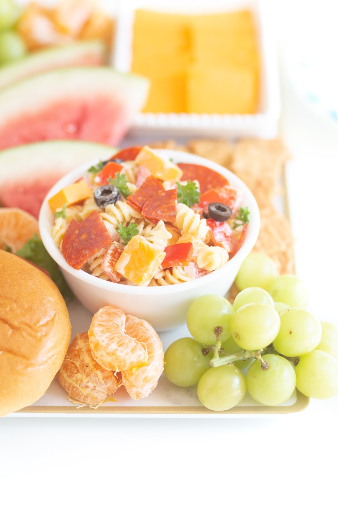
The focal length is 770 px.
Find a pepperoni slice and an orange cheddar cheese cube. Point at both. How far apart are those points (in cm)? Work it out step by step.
Pepperoni slice: at (84, 240), depth ≈ 37.9 cm
Orange cheddar cheese cube: at (139, 261), depth ≈ 36.8 cm
Offset in the image plane ≈ 2.9 cm
Depth offset = 37.9 - 36.8 = 1.1 cm
Distance = √(offset in the image plane² + depth offset²) = √(2.9² + 1.1²) = 3.1 cm
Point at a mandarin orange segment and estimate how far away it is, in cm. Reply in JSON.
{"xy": [153, 364], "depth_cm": 35.9}
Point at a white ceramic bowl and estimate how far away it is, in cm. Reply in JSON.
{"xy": [161, 297], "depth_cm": 37.8}
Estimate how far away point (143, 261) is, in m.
0.367
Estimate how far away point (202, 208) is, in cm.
40.7
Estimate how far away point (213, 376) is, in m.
0.364
